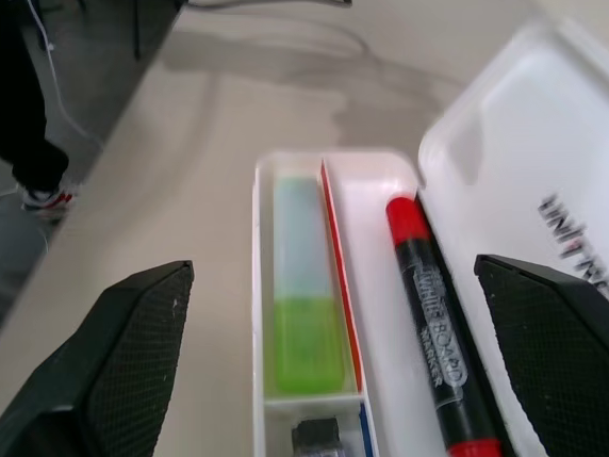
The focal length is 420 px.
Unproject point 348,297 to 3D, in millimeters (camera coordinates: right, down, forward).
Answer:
(19, 30, 183)

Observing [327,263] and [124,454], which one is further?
[327,263]

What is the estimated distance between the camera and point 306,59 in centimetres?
34.8

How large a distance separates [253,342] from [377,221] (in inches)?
4.00

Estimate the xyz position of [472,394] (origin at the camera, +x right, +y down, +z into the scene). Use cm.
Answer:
(6.2, 6.2, 15.4)

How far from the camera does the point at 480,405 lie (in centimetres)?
15.2

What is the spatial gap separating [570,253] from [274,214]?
0.442 feet

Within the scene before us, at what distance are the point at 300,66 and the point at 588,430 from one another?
0.323 metres

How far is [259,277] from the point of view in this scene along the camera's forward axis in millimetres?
193

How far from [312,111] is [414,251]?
0.147 meters

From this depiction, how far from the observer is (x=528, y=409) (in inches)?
3.13

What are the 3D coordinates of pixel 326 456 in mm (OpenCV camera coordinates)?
(7, 78, 142)

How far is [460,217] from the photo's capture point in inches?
8.43

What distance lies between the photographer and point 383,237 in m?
0.231

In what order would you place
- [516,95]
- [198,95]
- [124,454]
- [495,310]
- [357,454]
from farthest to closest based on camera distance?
[198,95]
[516,95]
[357,454]
[495,310]
[124,454]

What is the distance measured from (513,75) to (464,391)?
151 millimetres

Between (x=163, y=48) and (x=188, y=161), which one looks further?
(x=163, y=48)

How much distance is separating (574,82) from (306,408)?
179mm

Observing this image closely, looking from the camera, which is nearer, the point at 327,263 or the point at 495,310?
the point at 495,310

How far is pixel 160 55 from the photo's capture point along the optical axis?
0.339 meters

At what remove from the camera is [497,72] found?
21.1cm

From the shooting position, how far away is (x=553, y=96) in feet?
0.624

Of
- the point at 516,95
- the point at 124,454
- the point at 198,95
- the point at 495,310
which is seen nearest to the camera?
the point at 124,454
